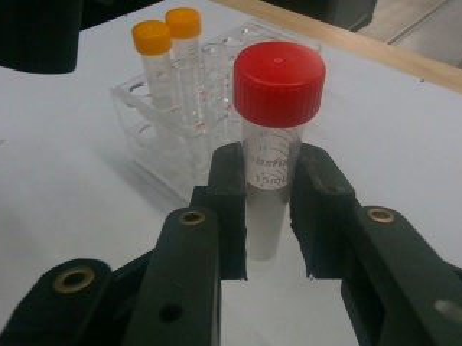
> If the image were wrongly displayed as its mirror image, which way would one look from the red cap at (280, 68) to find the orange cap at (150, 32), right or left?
Right.
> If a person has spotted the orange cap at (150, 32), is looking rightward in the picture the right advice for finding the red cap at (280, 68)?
Yes.
